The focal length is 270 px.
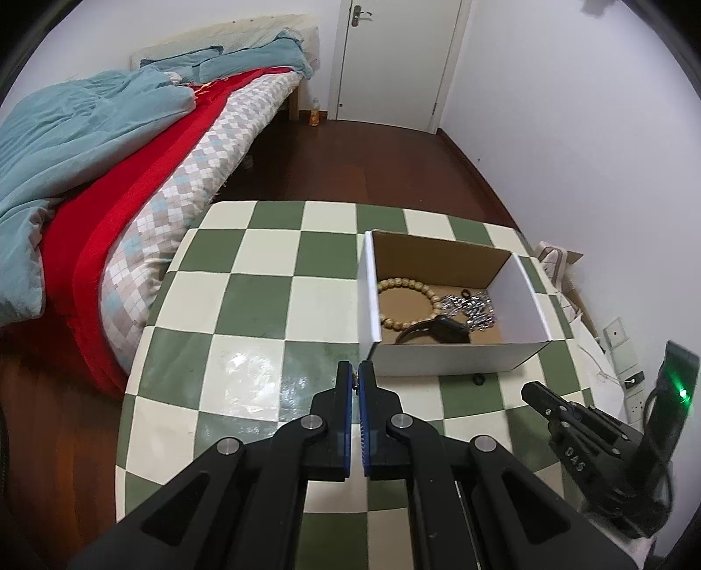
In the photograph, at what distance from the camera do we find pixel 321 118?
1.849m

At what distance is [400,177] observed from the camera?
1.371 metres

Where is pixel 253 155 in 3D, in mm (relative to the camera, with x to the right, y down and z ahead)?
(-587, -832, 1353)

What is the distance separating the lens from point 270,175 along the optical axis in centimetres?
123.1

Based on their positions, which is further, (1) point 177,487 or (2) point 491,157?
(2) point 491,157

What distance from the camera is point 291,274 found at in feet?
0.995

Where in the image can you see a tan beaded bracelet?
(405, 302)

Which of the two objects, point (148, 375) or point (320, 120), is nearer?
point (148, 375)

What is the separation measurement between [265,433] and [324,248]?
22.6cm

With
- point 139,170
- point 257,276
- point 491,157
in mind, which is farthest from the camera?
point 491,157

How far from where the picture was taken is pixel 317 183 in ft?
4.022

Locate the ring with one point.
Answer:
(479,379)

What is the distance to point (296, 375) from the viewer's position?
236 mm

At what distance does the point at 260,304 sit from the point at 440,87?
2.309 metres

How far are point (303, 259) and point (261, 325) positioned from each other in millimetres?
101

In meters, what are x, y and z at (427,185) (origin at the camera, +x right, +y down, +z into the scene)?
(0.417, -0.621, 1.365)

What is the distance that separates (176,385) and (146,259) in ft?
0.652

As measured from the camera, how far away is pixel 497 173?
126.8cm

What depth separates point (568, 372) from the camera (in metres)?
0.267
